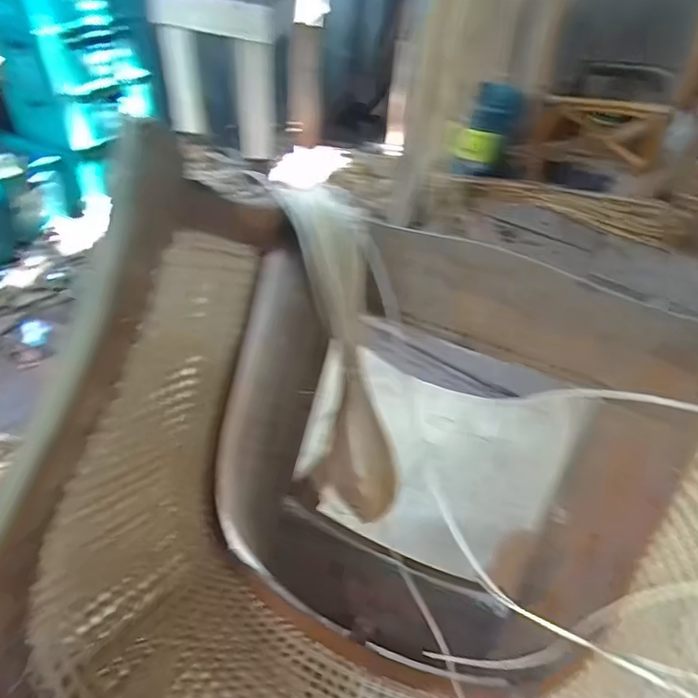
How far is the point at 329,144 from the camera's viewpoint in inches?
103.05

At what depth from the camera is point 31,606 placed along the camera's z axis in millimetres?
460

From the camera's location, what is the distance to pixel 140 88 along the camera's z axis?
6.899 ft

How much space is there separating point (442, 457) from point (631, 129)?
156.5 cm

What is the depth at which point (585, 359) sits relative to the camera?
0.62m

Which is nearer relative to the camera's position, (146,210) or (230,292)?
(146,210)

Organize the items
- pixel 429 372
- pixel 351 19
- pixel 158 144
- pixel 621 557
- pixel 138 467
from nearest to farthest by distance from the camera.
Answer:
pixel 158 144, pixel 138 467, pixel 621 557, pixel 429 372, pixel 351 19

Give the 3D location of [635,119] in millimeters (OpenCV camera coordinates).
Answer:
(1041, -832, 1971)

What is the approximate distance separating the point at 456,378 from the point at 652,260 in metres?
0.84

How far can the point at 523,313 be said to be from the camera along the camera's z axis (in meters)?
0.63

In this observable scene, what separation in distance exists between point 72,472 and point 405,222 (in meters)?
1.43

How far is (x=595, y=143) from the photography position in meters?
2.09

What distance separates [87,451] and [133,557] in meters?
0.17

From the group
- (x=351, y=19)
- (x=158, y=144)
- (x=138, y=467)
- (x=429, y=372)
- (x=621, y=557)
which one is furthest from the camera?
(x=351, y=19)

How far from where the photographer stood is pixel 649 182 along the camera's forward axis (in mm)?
2015

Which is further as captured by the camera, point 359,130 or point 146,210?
point 359,130

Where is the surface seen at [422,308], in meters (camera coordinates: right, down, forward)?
(0.092, -0.050, 0.680)

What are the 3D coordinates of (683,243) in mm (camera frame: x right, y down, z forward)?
(1243, -393, 2017)

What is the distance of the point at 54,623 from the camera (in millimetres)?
485

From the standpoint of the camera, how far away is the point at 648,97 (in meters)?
2.02

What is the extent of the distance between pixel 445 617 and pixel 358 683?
13.1cm

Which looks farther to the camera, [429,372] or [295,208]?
[429,372]

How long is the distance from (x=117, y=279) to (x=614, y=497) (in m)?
0.56
